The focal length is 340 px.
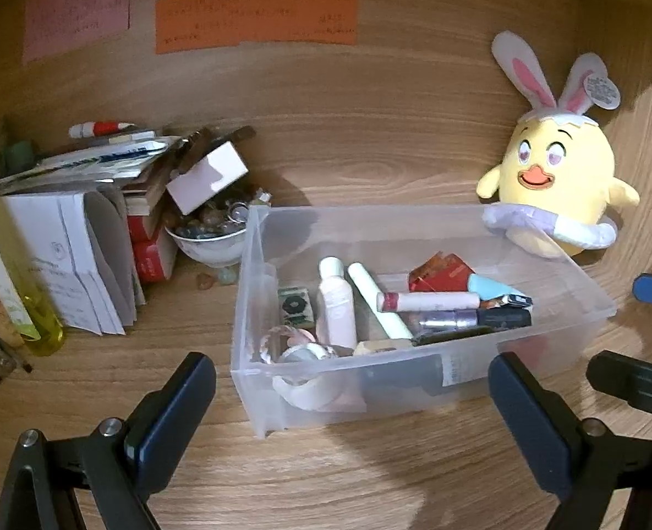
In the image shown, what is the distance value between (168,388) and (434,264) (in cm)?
25.1

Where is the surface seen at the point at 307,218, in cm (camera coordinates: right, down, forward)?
(-1.6, -3.9, 28.1)

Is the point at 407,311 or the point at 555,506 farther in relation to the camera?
the point at 407,311

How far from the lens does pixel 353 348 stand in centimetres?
23.5

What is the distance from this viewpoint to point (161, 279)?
0.960 ft

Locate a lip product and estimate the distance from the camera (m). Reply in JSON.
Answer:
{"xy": [427, 299], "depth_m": 0.250}

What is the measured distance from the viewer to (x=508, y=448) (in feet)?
0.582

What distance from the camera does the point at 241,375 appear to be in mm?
148

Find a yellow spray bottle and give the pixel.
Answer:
(0, 240)

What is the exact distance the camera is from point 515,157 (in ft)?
1.103

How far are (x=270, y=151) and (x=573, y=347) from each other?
344 millimetres

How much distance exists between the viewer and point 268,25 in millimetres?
271

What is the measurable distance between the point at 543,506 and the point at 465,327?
0.147m

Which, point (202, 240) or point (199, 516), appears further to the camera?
point (202, 240)

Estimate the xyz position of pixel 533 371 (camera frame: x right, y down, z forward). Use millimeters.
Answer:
(152, 80, 207)

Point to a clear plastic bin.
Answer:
(265, 389)

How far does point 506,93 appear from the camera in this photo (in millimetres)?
348

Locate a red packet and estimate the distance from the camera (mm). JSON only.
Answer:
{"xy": [438, 269], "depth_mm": 283}

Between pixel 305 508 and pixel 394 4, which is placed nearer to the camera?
pixel 305 508

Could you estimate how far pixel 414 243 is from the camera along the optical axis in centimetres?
31.2

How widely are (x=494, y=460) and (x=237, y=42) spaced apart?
414 millimetres
